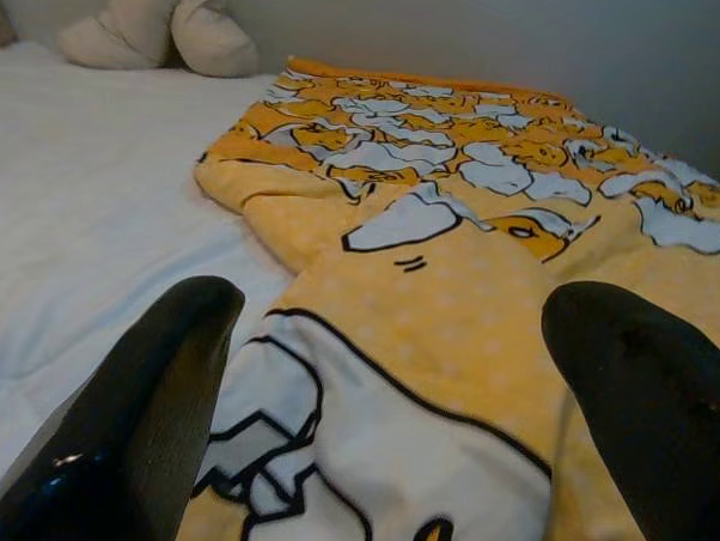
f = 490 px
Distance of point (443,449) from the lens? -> 9.8 inches
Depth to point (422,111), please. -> 40.0 inches
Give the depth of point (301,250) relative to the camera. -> 16.5 inches
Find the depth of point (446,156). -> 29.9 inches
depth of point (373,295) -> 13.4 inches
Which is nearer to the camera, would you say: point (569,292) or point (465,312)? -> point (569,292)
